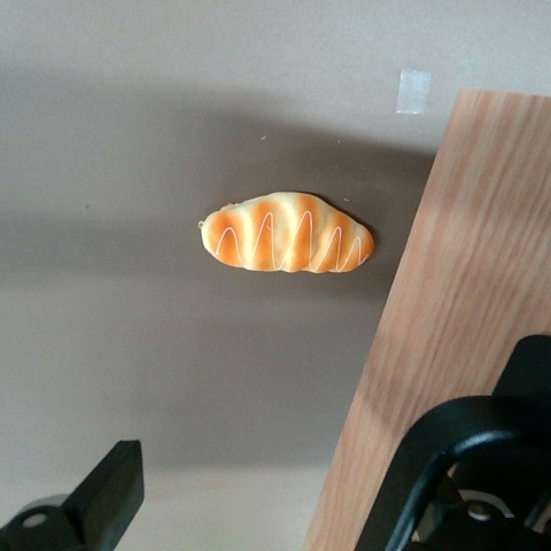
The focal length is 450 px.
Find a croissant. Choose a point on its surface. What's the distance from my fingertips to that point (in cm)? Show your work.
Where the fingertips would meet: at (270, 424), depth ≈ 16.3 cm
Croissant: at (285, 230), depth ≈ 32.2 cm
Ahead = object depth − fingertip depth = 32.2 − 16.3 = 15.9 cm
Right of the fingertips ≈ -0.1 cm
Down from the fingertips ≈ -9.0 cm
Distance = √(ahead² + right² + down²) = √(15.9² + (-0.1)² + (-9.0)²) = 18.3 cm
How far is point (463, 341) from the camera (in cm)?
15.1
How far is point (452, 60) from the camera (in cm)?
33.1
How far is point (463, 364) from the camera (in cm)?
15.0
